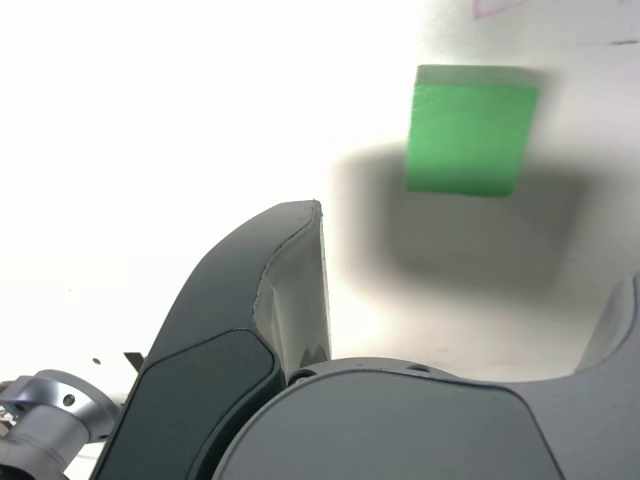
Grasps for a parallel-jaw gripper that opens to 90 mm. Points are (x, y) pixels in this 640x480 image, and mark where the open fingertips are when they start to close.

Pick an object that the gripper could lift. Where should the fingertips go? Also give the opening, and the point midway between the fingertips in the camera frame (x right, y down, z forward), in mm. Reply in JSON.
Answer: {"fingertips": [[385, 116], [542, 123]], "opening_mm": 61, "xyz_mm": [59, -49, 158]}

